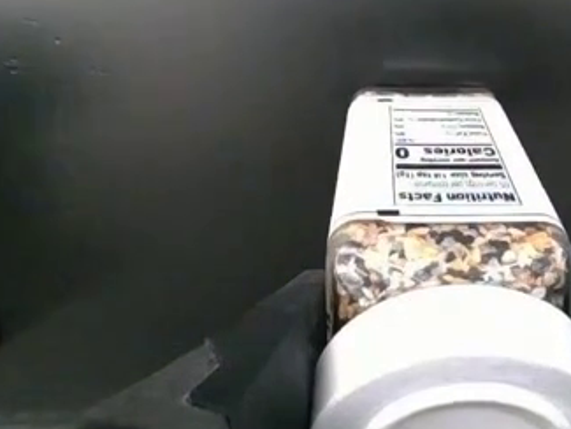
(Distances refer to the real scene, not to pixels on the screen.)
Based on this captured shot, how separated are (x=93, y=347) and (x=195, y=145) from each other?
10.2cm

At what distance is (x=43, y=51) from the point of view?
0.622 ft

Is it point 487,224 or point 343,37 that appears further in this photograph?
point 343,37

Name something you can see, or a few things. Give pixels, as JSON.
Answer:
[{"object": "white-lidded clear glass seasoning jar", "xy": [448, 310]}]

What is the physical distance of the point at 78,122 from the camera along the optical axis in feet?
0.649

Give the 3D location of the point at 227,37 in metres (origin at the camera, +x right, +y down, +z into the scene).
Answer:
(-0.016, -0.052, 0.172)

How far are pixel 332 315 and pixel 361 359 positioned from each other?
0.061ft

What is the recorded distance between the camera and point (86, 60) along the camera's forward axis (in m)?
0.187

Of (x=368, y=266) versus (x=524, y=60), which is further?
(x=524, y=60)

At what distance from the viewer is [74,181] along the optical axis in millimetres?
209

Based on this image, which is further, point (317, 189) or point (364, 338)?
point (317, 189)

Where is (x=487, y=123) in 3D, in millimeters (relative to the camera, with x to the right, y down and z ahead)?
(44, -20, 120)

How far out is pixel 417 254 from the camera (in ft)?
0.267

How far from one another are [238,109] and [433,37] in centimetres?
6.3

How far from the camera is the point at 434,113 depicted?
128 mm

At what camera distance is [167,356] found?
23.7 centimetres

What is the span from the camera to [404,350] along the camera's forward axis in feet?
0.223

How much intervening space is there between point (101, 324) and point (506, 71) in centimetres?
17.6
